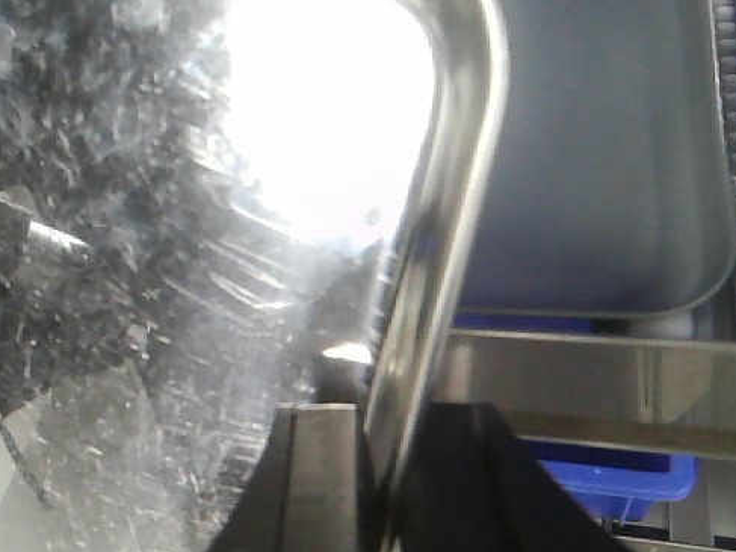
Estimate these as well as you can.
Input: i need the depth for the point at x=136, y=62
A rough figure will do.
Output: about 163 millimetres
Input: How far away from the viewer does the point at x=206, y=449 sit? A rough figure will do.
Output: about 152 millimetres
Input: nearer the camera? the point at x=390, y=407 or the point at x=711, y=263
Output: the point at x=390, y=407
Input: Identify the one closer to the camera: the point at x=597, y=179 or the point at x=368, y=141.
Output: the point at x=368, y=141
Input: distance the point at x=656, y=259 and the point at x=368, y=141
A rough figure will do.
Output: about 192 millimetres
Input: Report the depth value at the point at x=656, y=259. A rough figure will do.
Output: about 300 millimetres
